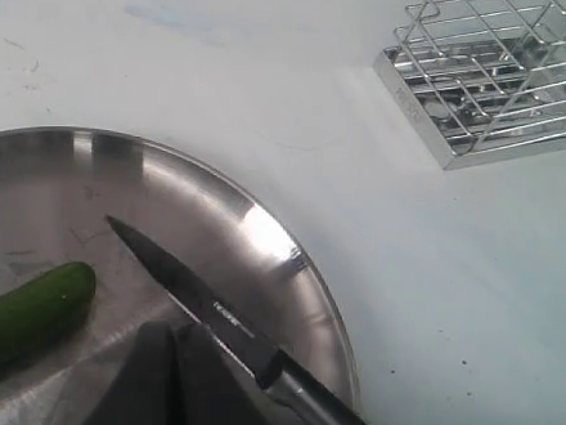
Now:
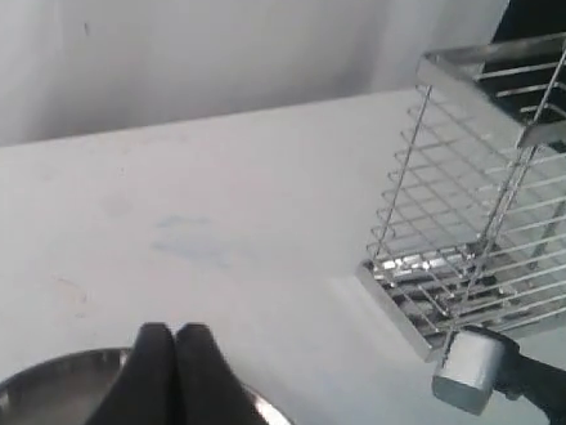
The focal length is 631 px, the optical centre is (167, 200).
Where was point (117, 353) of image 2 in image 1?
[70, 133]
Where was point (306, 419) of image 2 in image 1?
[305, 228]
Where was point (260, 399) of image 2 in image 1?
[255, 206]
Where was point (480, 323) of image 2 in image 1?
[512, 132]
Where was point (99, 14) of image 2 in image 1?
out of view
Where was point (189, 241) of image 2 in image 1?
[174, 8]
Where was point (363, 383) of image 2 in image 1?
[371, 190]
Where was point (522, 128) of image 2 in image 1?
out of view
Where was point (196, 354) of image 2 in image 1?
on the gripper
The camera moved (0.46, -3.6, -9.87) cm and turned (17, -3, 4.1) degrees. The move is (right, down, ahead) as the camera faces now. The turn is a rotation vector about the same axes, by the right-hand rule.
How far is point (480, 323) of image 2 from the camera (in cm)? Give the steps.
In image 1: (512, 132)
Lens distortion: small
Corrected for the turn = (512, 132) rotated by (-17, 3, -4.1) degrees = (560, 295)
Parallax in x = 560 − 480 = 80 px
Pixels from centre = 560 − 167 = 393 px
Depth = (focal length × move right − pixels from centre × move ahead) ÷ parallax = (631 × 0.46 − 393 × (-9.87)) ÷ 80 = (290.26 − (-3878.91)) ÷ 80 = 4169.17 ÷ 80 = 52.1 cm
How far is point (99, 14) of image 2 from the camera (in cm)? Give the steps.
In image 1: out of view, so can't triangulate
Depth ≈ 66.6 cm
